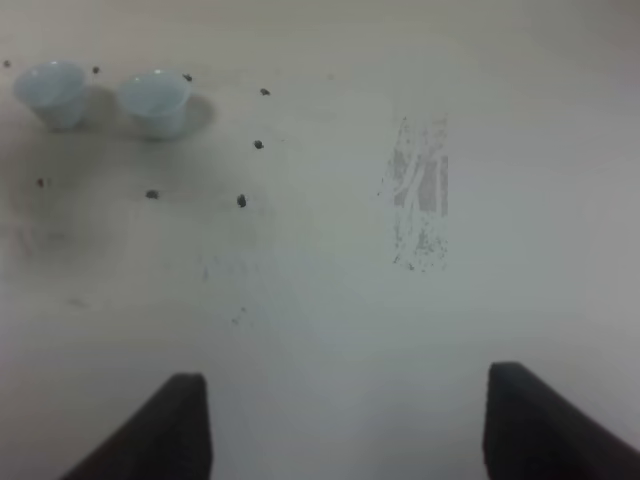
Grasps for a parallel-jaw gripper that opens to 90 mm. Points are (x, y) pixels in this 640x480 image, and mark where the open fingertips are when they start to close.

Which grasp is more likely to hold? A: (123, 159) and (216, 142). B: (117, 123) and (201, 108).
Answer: B

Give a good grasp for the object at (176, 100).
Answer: [[114, 123], [203, 105]]

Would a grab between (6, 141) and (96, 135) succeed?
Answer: No

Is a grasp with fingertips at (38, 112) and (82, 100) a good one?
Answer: No

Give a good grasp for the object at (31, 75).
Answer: [[14, 120], [103, 93]]

